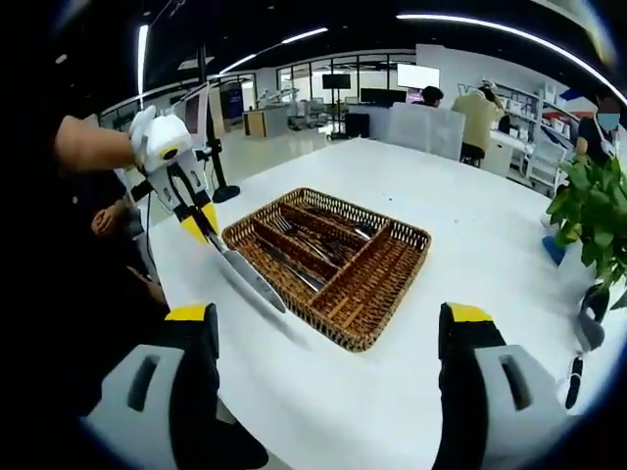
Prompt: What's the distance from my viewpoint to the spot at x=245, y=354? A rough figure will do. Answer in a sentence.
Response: The estimated depth of the spot at x=245, y=354 from the camera is 233 millimetres.

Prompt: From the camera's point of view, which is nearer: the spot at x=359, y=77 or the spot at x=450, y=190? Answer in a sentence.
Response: Between the spot at x=359, y=77 and the spot at x=450, y=190, the one more in the foreground is the spot at x=450, y=190.

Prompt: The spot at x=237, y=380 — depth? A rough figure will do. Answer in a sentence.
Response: The camera sees the spot at x=237, y=380 at a depth of 198 millimetres.

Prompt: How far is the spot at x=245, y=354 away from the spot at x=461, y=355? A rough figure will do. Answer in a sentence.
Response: The Euclidean distance from the spot at x=245, y=354 to the spot at x=461, y=355 measures 282 millimetres.

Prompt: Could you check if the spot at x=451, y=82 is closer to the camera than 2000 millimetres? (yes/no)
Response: No

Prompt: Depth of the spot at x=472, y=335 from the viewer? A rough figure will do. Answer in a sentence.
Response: The spot at x=472, y=335 appears at a camera distance of 60 millimetres.

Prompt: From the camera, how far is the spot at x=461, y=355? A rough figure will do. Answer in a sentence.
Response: The distance between the lens and the spot at x=461, y=355 is 54 millimetres.

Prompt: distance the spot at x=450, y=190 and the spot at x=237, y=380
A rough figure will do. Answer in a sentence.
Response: Measured point to point, the spot at x=450, y=190 and the spot at x=237, y=380 are 756 millimetres apart.

